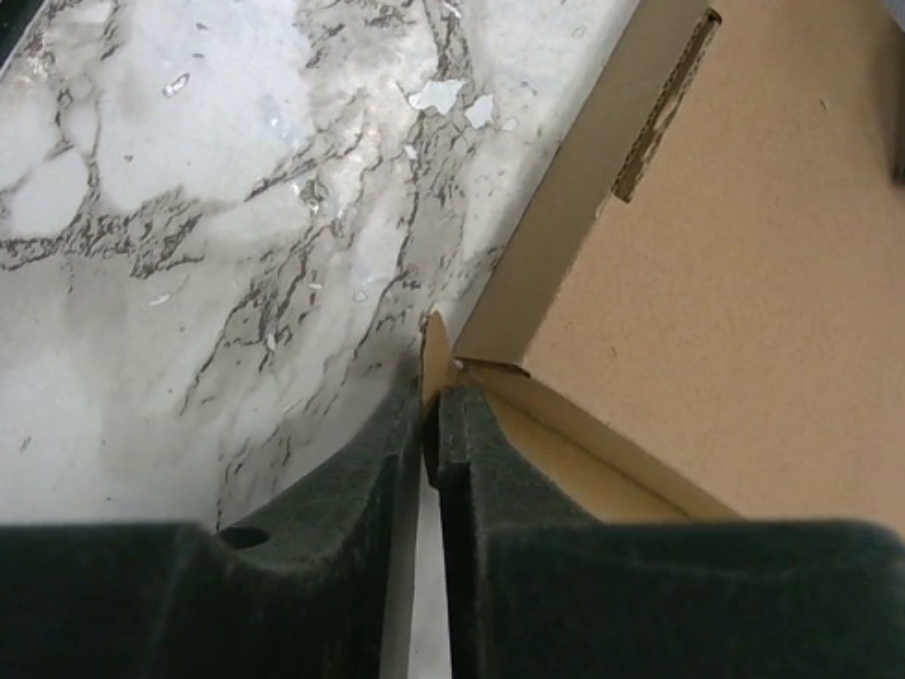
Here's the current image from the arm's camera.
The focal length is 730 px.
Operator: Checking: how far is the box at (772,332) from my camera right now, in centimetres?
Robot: 16.3 centimeters.
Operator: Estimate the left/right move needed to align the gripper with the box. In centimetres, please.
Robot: Right by 7.6 centimeters.
